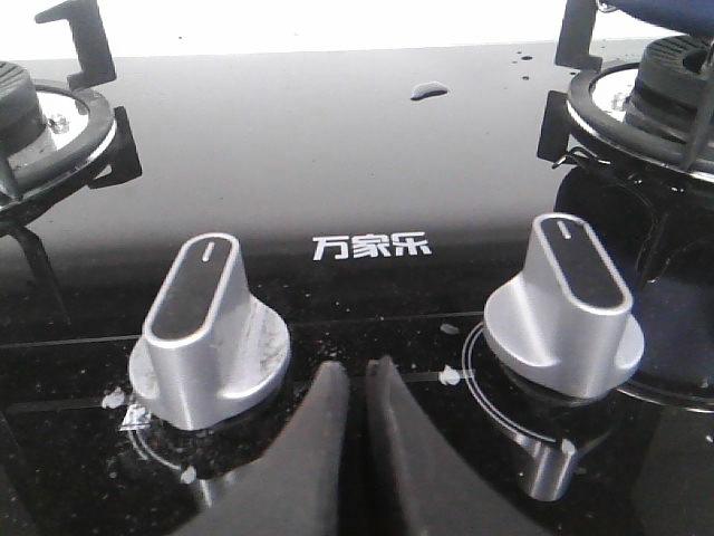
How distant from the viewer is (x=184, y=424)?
0.142 m

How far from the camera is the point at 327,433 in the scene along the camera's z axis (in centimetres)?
8.0

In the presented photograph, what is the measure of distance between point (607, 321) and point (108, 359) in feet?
0.490

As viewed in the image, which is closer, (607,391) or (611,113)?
(607,391)

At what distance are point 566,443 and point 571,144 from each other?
189 mm

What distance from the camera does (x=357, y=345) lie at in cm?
18.0

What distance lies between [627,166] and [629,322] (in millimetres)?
139

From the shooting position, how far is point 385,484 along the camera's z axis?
77 mm

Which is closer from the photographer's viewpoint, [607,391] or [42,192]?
[607,391]

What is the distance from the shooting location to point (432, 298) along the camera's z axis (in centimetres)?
19.8

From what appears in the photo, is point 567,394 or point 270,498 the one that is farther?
point 567,394

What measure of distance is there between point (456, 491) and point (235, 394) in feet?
0.291

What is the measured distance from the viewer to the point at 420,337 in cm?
18.1

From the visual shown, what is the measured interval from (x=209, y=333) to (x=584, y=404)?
0.342 ft

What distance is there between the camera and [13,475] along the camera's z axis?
0.481 ft

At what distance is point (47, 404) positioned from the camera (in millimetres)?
166

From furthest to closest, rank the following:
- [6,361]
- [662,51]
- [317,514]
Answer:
[662,51] → [6,361] → [317,514]

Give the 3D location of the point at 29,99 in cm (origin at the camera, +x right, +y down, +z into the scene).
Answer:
(-17.1, -7.6, 29.0)

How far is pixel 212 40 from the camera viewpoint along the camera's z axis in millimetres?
507

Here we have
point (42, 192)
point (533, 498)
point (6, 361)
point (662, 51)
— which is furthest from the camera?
point (662, 51)

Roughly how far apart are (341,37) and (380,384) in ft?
1.546

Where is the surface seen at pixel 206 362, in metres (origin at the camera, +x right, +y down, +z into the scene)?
(-0.036, 0.028, 0.132)

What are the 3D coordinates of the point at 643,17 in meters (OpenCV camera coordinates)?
(0.137, -0.110, 0.267)
